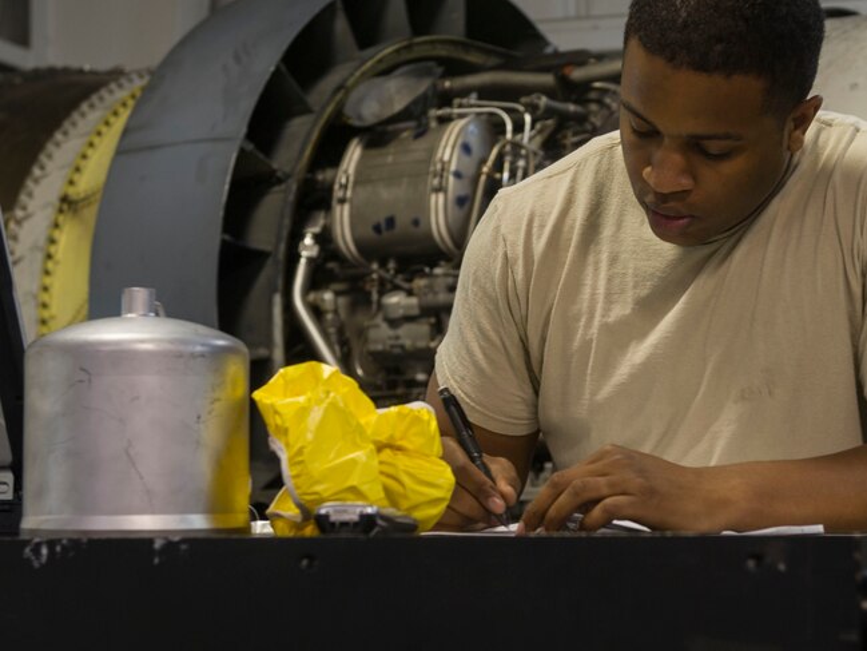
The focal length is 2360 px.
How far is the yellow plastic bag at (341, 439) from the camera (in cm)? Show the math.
Endpoints: (254, 392), (441, 515)
True size ~ 15.8 cm
Size in the image = sqrt((441 - 254)**2 + (515 - 392)**2) = 224 px
Distance from the camera = focal length * true size / size in the image = 2360 * 15.8 / 224 = 166.5 cm
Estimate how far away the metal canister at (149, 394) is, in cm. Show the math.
Endpoints: (135, 287), (135, 532)
True size ~ 17.2 cm
Size in the image = 532 - 287 = 245 px
Distance from the camera = focal length * true size / size in the image = 2360 * 17.2 / 245 = 165.7 cm
